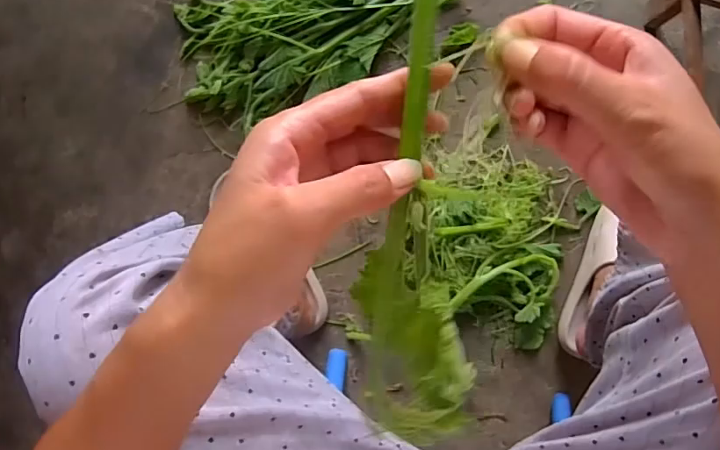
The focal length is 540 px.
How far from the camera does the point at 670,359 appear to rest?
1.089 ft

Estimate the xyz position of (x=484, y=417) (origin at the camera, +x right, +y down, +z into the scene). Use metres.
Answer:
(0.190, 0.292, 0.772)

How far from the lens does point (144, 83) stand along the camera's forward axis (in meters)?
0.763

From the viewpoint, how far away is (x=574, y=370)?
2.450ft

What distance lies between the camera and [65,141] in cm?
79.6

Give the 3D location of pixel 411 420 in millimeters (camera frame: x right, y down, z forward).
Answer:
(31, 116, 305)

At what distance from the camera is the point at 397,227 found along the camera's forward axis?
247 millimetres

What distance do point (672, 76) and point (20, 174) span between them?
95.2cm

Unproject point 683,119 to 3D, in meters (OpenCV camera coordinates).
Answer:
(0.114, -0.040, 0.165)

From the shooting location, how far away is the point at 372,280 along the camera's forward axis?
26.3cm

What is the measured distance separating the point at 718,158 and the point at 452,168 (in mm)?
570

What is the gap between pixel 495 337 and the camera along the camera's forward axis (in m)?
0.759

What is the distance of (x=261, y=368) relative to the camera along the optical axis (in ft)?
1.423

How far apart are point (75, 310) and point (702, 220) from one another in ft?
1.148

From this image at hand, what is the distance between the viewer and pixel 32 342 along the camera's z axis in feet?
1.004
